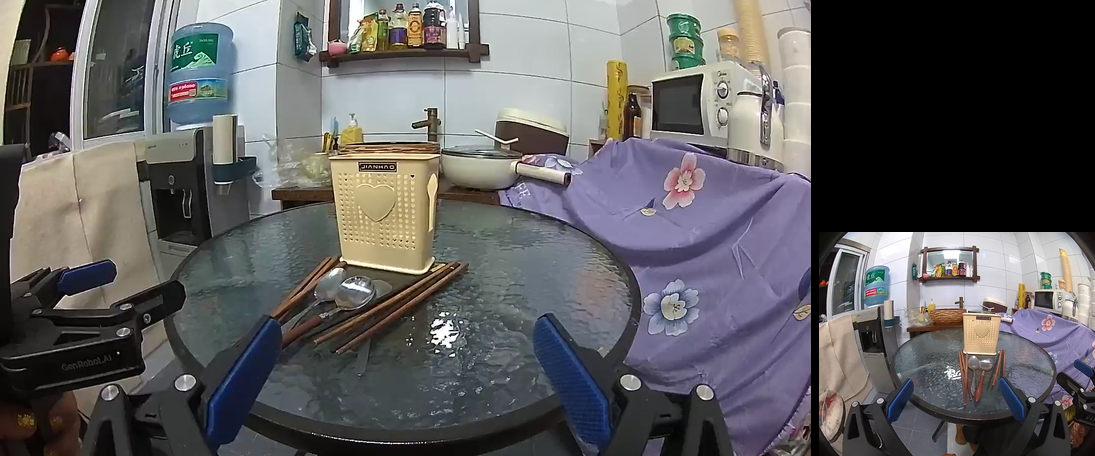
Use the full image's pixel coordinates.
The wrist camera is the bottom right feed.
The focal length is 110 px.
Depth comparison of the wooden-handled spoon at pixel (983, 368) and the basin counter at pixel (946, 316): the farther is the basin counter.
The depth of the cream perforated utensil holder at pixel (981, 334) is 0.38 meters.
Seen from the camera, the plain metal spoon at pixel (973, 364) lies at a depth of 0.32 meters.
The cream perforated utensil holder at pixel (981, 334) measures 0.13 meters across.
